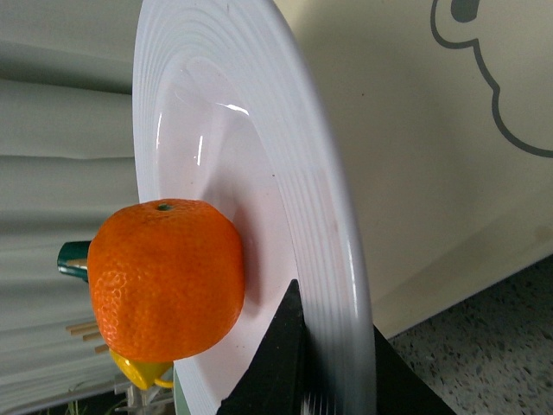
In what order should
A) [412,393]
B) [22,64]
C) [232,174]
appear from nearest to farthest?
[412,393], [232,174], [22,64]

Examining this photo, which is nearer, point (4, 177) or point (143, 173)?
point (143, 173)

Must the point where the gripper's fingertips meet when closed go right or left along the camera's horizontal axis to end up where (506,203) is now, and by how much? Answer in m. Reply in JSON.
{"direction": "right", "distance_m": 0.063}

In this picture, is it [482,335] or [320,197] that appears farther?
[482,335]

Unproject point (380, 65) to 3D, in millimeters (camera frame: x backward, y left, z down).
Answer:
(-147, -45, -63)

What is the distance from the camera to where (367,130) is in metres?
0.16

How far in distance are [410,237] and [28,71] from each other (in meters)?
0.35

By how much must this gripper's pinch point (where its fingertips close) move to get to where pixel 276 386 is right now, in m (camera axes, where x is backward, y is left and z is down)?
(0.039, 0.008, 0.009)

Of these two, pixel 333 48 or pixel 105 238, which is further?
pixel 333 48

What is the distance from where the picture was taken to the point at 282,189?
0.08m

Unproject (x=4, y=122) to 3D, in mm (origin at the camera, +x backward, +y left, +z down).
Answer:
(-306, 244, -80)

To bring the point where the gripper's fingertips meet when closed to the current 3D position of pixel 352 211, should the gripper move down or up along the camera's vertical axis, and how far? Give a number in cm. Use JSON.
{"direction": "up", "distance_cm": 2.3}

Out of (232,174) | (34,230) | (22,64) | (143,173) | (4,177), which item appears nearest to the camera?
(232,174)

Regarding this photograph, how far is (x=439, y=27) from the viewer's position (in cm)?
12.2

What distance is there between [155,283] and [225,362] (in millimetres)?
75

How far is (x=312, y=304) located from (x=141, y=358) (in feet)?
0.30

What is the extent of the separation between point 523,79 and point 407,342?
0.361ft

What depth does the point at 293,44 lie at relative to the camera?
6.2 centimetres

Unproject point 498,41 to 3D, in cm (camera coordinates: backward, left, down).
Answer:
(-10.4, -6.8, -5.2)

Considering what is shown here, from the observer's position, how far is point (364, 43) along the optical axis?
0.507 ft

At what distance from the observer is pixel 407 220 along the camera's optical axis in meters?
0.14

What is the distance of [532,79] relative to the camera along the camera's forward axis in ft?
0.32

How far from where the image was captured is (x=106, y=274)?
124mm

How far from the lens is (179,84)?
0.498 feet

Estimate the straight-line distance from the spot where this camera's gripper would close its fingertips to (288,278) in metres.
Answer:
0.04

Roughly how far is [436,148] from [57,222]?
1.635 ft

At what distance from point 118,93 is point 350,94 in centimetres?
27.6
